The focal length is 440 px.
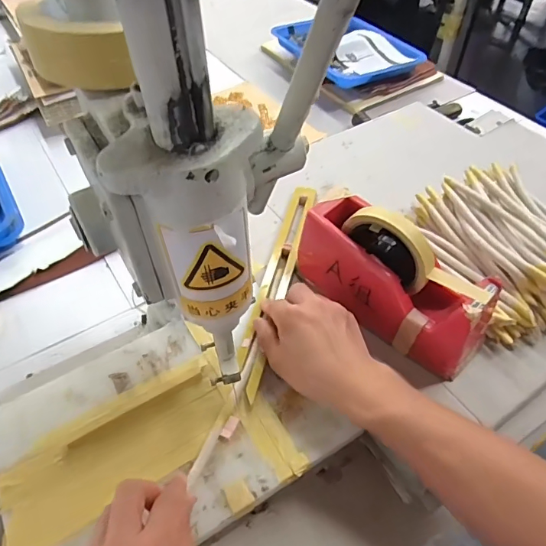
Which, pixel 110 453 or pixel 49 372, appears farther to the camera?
pixel 49 372

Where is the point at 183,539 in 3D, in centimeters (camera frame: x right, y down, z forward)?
(-6.3, 18.9, 31.2)

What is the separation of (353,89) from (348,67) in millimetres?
60

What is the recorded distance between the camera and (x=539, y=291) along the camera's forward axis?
1.421 feet

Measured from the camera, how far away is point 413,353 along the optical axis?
435 mm

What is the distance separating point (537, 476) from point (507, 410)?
98 millimetres

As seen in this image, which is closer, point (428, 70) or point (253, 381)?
point (253, 381)

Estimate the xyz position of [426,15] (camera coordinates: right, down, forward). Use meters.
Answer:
(0.658, -1.104, 1.884)

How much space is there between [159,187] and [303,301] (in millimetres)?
216

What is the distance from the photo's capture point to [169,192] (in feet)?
0.71

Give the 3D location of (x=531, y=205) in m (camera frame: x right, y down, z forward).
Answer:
(0.312, -0.082, 0.530)

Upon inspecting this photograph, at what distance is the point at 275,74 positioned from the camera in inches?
35.78

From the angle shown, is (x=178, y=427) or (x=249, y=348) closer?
(x=178, y=427)

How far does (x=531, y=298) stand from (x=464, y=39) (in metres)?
1.79

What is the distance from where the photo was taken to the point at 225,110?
0.24 m

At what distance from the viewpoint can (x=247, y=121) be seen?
0.23 meters

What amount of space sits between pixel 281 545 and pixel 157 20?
41.3cm

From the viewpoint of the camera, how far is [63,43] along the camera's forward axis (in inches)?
10.39

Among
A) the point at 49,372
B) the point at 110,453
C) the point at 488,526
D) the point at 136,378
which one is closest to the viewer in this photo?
the point at 488,526

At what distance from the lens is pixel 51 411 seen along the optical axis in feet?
1.33

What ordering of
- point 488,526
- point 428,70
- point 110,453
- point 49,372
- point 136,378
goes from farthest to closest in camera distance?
1. point 428,70
2. point 49,372
3. point 136,378
4. point 110,453
5. point 488,526

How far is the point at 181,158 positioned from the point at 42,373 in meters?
0.40

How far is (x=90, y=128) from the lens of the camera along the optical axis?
10.44 inches
